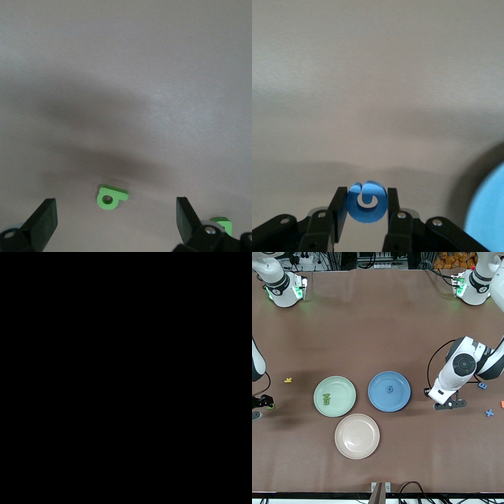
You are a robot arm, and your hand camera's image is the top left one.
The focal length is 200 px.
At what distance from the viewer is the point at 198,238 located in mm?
97

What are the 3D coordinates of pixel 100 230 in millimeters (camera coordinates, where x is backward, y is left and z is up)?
(-231, 29, -119)

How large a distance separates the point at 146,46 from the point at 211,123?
0.11 m

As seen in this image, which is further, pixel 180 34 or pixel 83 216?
pixel 83 216

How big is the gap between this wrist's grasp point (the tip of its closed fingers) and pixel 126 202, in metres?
0.07

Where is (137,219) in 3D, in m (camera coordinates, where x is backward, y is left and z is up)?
(-0.229, -0.013, -0.106)

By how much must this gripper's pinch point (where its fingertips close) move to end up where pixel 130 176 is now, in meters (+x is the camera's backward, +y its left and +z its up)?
(-0.060, -0.013, 0.005)

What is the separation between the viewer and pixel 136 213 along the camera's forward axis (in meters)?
0.23

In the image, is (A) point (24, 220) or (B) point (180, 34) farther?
(A) point (24, 220)

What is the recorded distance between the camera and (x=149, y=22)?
0.21m

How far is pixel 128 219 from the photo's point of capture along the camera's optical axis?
0.752 feet

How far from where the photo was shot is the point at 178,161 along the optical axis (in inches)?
8.72

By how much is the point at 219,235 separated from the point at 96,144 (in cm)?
15.0

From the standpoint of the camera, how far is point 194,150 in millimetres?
220

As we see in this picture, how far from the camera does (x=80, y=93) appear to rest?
0.21 m

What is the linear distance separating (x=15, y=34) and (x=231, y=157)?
0.865 feet

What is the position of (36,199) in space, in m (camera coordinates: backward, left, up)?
(-0.228, 0.101, -0.083)

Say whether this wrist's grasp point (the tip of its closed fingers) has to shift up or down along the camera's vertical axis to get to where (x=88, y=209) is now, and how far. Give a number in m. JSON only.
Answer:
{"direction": "down", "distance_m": 0.034}

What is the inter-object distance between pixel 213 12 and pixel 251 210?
0.22m

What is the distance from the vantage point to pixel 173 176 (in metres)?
0.22

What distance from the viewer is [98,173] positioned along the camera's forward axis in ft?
0.74

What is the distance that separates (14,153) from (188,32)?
0.23 m

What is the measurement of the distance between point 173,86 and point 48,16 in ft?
0.48

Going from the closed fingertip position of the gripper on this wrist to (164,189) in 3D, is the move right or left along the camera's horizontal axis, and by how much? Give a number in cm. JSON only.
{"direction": "right", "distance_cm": 5.0}
